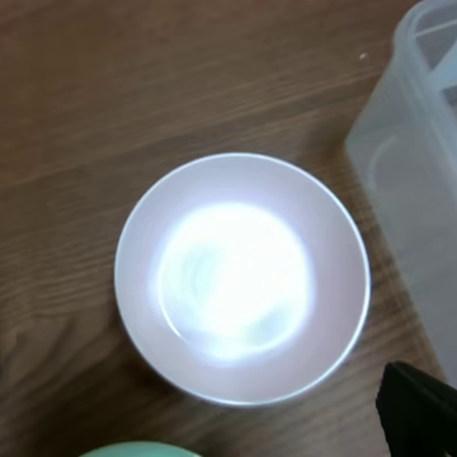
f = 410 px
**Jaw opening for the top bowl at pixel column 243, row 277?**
4.6 inches

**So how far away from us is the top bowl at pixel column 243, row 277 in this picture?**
9.1 inches

